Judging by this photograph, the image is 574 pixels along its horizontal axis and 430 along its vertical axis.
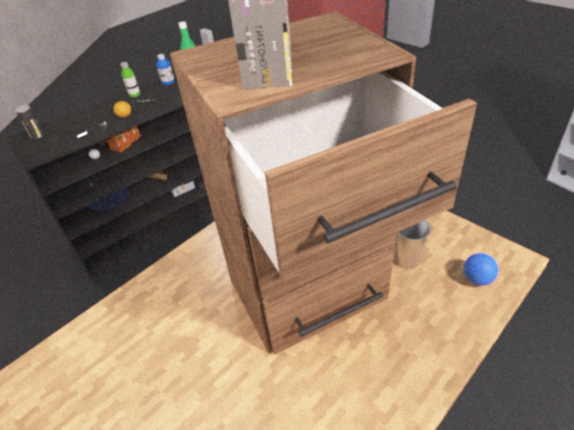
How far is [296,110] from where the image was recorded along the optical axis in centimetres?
64.4

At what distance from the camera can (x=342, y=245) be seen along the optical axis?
53.9cm

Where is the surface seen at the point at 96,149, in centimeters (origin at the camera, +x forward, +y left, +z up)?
(206.7, 86.6, 29.9)

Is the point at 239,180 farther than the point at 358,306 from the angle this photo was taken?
No

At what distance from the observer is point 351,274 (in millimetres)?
784

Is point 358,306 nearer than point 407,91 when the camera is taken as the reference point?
No

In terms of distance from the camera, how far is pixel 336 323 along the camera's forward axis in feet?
2.840

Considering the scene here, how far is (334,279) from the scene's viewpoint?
77.0 centimetres

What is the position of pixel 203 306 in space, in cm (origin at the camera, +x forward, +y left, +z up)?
(93.3, 17.3, -19.0)

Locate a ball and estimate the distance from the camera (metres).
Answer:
(481,269), 0.870 metres

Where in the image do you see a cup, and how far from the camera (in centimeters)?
[412, 247], 90.0 centimeters

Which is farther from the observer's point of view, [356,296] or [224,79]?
[356,296]

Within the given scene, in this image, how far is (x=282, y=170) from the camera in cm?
42.9

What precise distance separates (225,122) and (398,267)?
1.772ft

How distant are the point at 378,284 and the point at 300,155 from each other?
0.310 metres

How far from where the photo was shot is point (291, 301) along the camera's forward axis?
2.469 feet

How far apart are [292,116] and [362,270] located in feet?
1.012

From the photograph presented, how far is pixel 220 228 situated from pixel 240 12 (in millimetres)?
429

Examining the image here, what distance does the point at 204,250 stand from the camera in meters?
1.050
